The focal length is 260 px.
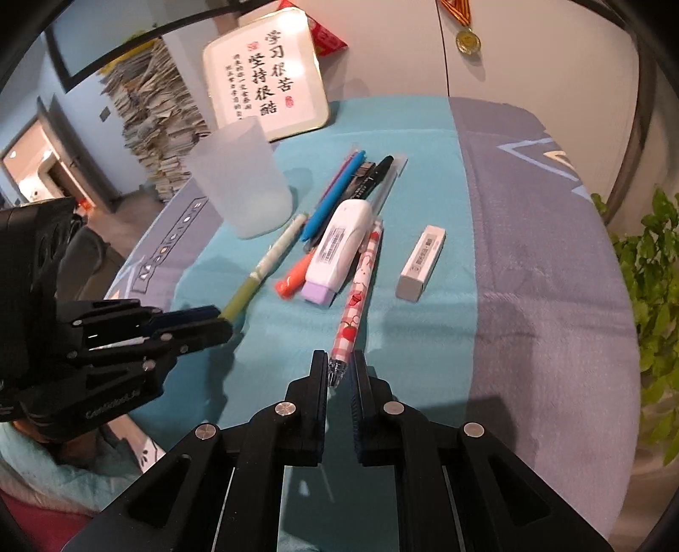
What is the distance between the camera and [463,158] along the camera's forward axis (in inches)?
9.22

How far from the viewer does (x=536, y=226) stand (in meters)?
0.17

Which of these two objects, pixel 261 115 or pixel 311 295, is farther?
pixel 261 115

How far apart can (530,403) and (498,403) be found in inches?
0.84

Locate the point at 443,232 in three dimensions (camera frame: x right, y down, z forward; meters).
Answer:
(0.076, -0.041, 0.175)

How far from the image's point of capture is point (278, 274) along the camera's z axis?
0.20 m

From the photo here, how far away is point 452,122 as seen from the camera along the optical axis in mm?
287

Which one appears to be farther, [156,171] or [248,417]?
[156,171]

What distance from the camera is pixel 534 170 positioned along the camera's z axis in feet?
0.66

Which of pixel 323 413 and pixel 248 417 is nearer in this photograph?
pixel 323 413

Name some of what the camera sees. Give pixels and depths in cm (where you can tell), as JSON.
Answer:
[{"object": "pink checked pen", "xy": [357, 294], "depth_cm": 15.3}, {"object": "white eraser", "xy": [422, 263], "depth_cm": 16.3}, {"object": "framed calligraphy sign", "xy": [267, 72], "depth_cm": 29.7}, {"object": "green plant", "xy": [653, 263]}]

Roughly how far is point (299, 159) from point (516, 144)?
0.930 feet

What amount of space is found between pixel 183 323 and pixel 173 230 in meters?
0.21

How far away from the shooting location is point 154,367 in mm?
101

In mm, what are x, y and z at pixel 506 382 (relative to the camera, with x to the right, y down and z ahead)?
(95, 52, 118)

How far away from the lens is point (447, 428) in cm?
7.2

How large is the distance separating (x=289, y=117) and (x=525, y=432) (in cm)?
45.7

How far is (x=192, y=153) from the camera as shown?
18.5 centimetres
